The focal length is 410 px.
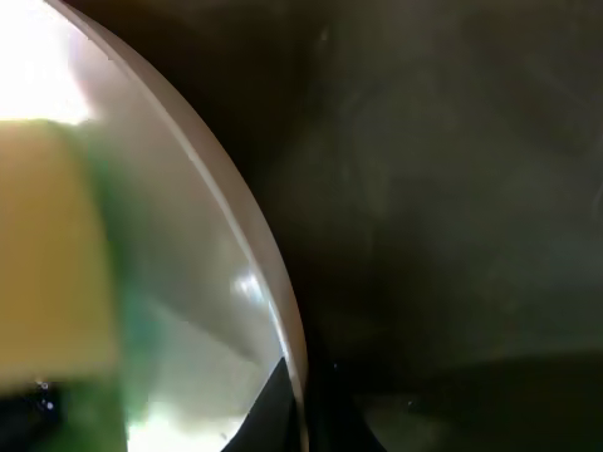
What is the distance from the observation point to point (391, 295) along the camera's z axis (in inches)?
3.33

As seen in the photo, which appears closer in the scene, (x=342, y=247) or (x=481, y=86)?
(x=481, y=86)

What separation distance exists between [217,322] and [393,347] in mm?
44

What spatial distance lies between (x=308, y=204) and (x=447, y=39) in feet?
0.131

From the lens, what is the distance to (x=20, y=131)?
0.360 feet

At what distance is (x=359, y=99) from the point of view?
0.246 feet

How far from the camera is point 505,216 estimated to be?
0.232ft

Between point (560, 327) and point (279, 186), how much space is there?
0.060 m

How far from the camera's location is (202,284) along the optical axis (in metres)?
0.103

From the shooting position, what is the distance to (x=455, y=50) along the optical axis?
0.216ft

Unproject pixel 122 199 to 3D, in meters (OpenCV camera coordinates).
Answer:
(-0.046, -0.007, 0.105)

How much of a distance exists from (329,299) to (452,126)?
0.044 meters

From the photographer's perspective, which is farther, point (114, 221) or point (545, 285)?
point (114, 221)

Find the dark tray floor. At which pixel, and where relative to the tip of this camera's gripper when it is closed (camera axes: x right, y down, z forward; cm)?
(472,226), offset (3.0, -3.4, -2.1)

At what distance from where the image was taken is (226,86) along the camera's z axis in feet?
0.279

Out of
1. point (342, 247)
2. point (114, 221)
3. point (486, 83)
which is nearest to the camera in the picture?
point (486, 83)

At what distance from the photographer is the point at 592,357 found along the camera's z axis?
7.2 cm

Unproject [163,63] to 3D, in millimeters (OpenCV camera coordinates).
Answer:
(-30, -36, 90)

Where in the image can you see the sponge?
(9, 252)
